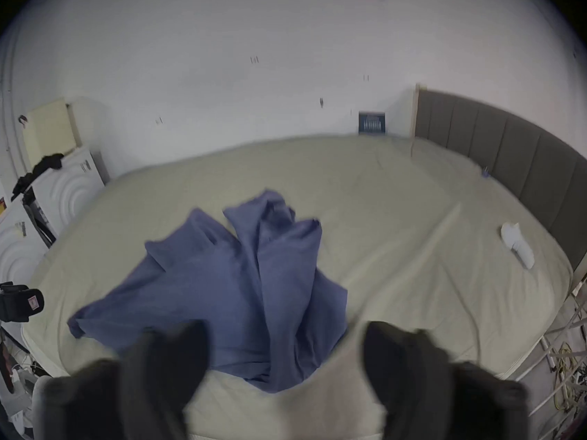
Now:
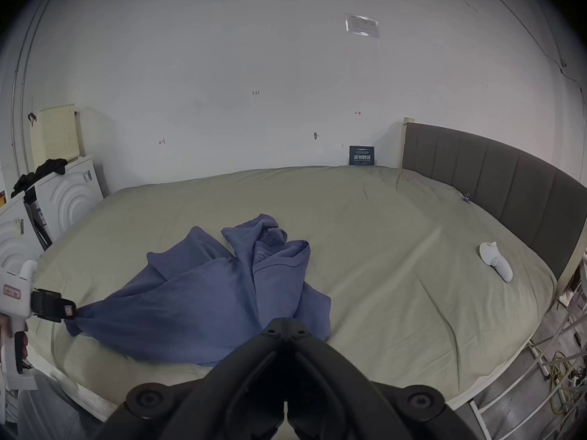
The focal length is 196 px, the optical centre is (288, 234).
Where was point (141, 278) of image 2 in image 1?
[140, 270]
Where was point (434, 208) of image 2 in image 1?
[452, 182]
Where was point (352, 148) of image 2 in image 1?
[361, 115]
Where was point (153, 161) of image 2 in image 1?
[151, 142]
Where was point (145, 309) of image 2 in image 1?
[144, 306]
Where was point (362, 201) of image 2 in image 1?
[375, 172]
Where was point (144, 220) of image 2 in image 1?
[143, 205]
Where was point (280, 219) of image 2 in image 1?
[287, 194]
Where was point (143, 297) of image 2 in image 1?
[142, 292]
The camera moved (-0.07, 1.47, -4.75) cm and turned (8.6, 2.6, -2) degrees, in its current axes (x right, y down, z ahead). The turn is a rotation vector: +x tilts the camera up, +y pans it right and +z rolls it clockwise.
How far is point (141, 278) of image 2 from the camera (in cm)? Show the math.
Same point in image 1: (140, 270)
Lens distortion: too large to triangulate
Depth by eye ~ 34.7 cm
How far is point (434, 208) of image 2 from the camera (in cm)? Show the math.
Same point in image 1: (452, 182)
Lens distortion: too large to triangulate
Depth by eye ~ 55.5 cm
